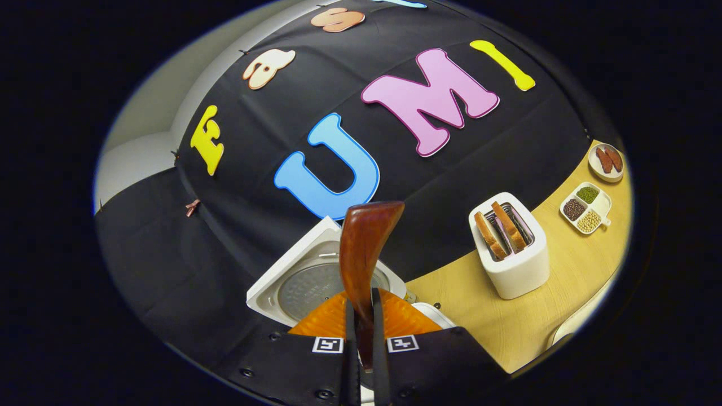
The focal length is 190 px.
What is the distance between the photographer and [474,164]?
0.44m

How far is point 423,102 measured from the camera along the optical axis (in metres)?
0.40

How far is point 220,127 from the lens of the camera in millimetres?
498

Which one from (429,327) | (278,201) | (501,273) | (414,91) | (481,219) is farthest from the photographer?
(278,201)

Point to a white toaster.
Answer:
(510, 247)

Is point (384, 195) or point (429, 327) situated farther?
point (384, 195)

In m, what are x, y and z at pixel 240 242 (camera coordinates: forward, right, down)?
(0.584, -0.474, 0.156)

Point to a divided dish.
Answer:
(585,207)

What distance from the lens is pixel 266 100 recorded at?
0.47 metres

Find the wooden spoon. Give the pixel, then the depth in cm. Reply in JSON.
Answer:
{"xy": [363, 247], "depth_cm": 9.1}

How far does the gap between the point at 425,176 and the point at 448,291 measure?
38.0 centimetres

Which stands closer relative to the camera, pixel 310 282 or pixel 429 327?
pixel 429 327

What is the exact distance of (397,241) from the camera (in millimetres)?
567

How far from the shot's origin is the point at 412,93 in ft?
1.31

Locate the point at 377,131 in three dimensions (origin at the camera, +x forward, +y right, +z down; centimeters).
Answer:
(47.0, 4.6, -24.4)

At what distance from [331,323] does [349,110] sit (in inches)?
21.57

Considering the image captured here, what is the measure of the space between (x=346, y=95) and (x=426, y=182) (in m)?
0.39

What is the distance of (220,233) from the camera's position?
0.58m

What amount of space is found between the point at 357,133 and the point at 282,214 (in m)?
0.38

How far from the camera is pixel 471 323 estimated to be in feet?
0.87
